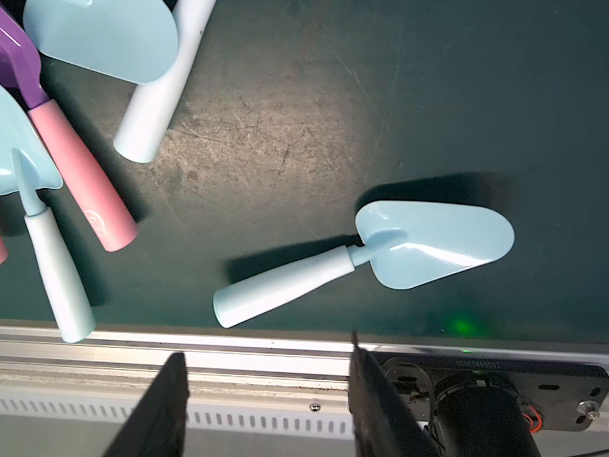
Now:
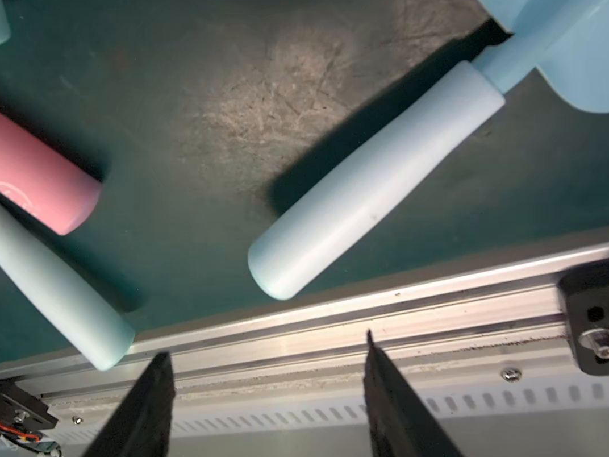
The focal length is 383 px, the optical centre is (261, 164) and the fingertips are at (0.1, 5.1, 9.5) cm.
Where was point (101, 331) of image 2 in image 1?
[80, 316]
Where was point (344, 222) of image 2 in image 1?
[268, 296]
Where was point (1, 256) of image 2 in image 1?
[41, 246]
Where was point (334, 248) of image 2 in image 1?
[259, 308]
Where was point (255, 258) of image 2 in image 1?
[218, 300]
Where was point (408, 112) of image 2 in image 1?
[315, 257]
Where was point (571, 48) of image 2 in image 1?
[383, 258]
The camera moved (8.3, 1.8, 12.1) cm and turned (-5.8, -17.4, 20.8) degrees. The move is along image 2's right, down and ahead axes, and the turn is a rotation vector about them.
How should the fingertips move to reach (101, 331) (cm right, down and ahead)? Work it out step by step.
Match in image 1: (80, 316)
Lens distortion: small
Without the rotation = (80, 316) rotated by (5.8, 17.4, -20.8) degrees = (260, 293)
Shift in x = 260 - 101 = 159 px
Pixels from centre = 260 - 261 = -1 px
Depth = (focal length * move right - pixels from centre * move ahead) / shift = (383 * 8.3 - (-1) * 12.1) / 159 = (3178.9 - (-12.1)) / 159 = 3191 / 159 = 20.1 cm
Right of the camera: about -8.4 cm
Down from the camera: about 8.2 cm
Offset = (right, down, depth) - fingertips = (-8.4, 8.2, 20.1) - (0.1, 5.1, 9.5) = (-8.5, 3.1, 10.6) cm
Between the fingers? no
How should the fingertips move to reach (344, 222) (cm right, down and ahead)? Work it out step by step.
Match in image 1: (268, 296)
Lens distortion: small
Without the rotation = (268, 296) rotated by (5.8, 17.4, -20.8) degrees = (427, 229)
Shift in x = 427 - 344 = 83 px
Pixels from centre = 427 - 261 = 166 px
Depth = (focal length * move right - pixels from centre * move ahead) / shift = (383 * 8.3 - 166 * 12.1) / 83 = (3178.9 - 2008.6) / 83 = 1170.3 / 83 = 14.1 cm
Right of the camera = (x - centre x) * depth / focal length = (344 - 261) * 14.1 / 383 = 3.1 cm
Down from the camera = (y - centre y) * depth / focal length = (222 - 164) * 14.1 / 383 = 2.1 cm
Offset = (right, down, depth) - fingertips = (3.1, 2.1, 14.1) - (0.1, 5.1, 9.5) = (3.0, -3.0, 4.6) cm
Between the fingers? no
